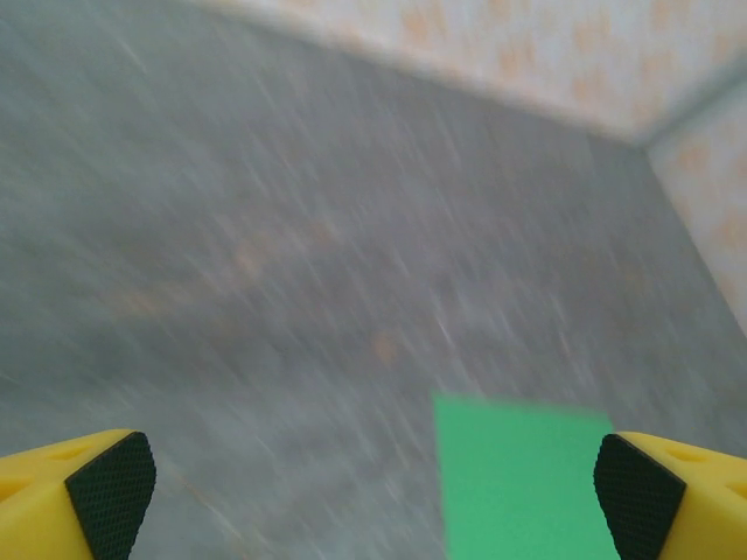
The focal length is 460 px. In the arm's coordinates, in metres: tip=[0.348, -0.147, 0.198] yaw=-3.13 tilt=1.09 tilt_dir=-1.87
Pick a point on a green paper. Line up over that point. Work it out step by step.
Green paper: at (517, 463)
Where the gripper would land: (201, 518)
Offset right in the picture ~ 0.221 m
Offset up in the picture ~ 0.043 m
Picture right, in the arm's axes = (cos(yaw), sin(yaw)) = (cos(-3.13), sin(-3.13)) = (-1.000, -0.012)
Picture up, in the arm's axes = (-sin(yaw), cos(yaw)) = (0.012, -1.000)
Move = offset right * picture right + offset up * picture up = 0.221 * (-1.000, -0.012) + 0.043 * (0.012, -1.000) = (-0.220, -0.046) m
Goal = tip + move = (0.348, -0.147) + (-0.220, -0.046) = (0.128, -0.193) m
Length of the move = sqrt((-0.220)**2 + (-0.046)**2) = 0.225 m
Lined up before the move (within 0.02 m)? 0.225 >= 0.02, so no
